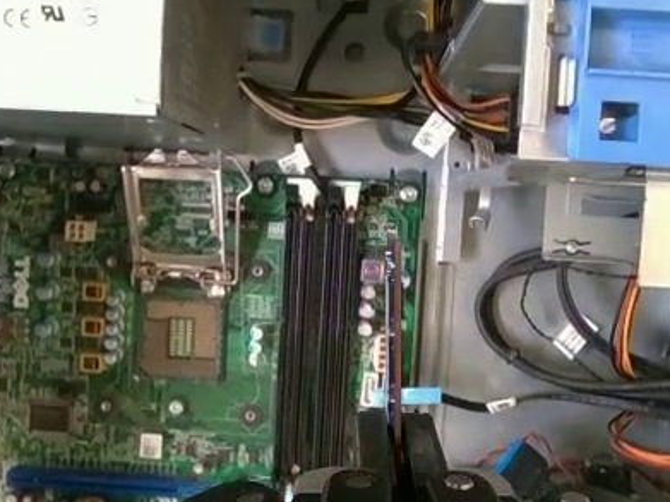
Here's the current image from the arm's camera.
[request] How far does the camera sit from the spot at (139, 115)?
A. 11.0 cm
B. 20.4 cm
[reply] B
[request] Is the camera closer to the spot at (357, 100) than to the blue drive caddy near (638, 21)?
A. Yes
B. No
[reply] B
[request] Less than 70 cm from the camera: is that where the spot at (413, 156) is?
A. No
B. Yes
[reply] B
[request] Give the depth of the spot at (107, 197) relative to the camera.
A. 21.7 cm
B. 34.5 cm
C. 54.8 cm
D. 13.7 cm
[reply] B
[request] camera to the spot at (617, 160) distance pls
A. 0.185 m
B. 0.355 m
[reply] A
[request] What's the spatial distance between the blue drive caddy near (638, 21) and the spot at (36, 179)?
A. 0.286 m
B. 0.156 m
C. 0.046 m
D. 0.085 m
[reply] A
